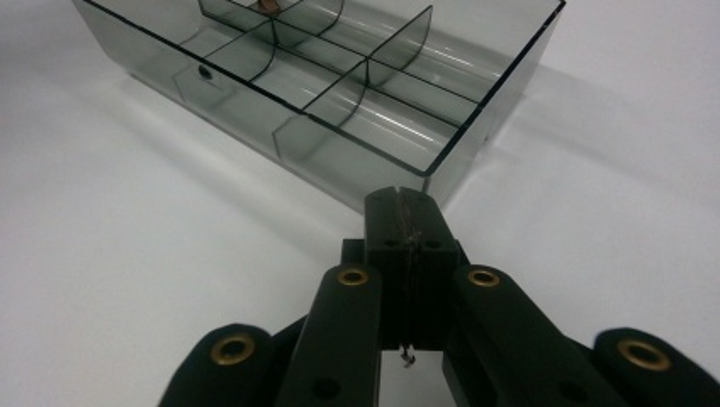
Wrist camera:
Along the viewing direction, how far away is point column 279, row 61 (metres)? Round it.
0.20 metres
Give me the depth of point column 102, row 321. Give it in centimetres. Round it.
12 centimetres
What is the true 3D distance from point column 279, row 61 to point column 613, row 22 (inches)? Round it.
8 inches
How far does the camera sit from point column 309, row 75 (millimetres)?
196 millimetres
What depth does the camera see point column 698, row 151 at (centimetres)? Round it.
17 centimetres
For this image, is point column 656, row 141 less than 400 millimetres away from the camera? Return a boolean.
True
